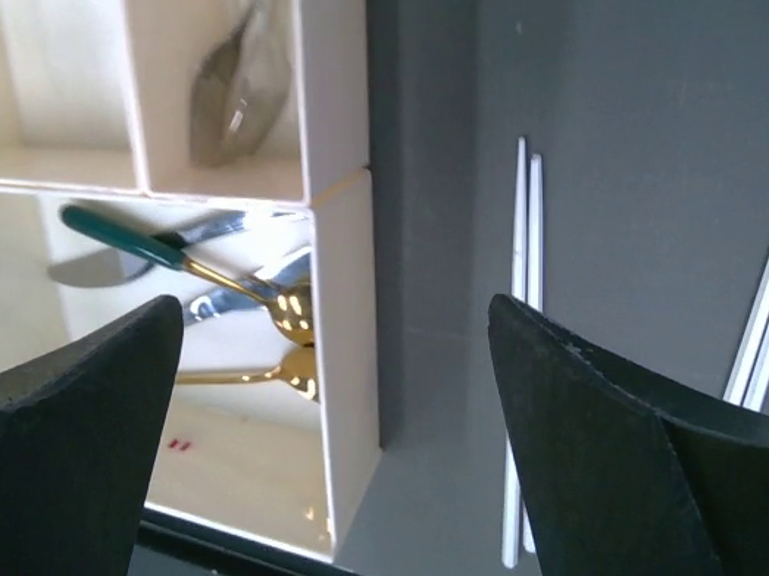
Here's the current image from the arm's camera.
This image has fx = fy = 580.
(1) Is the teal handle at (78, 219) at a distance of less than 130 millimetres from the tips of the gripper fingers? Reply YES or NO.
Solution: NO
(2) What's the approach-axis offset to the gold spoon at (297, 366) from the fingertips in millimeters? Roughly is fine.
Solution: 62
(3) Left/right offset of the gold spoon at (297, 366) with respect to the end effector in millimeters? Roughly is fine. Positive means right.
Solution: -23
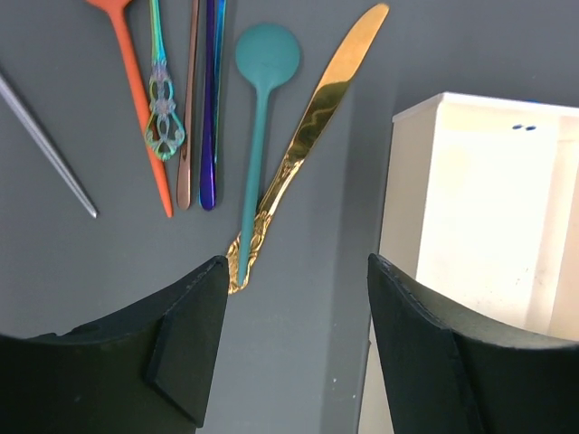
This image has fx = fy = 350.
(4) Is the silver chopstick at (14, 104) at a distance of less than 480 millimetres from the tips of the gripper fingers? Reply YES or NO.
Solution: YES
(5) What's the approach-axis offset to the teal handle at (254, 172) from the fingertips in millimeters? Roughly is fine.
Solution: 94
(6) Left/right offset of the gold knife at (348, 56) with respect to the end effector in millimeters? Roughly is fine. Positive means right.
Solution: 35
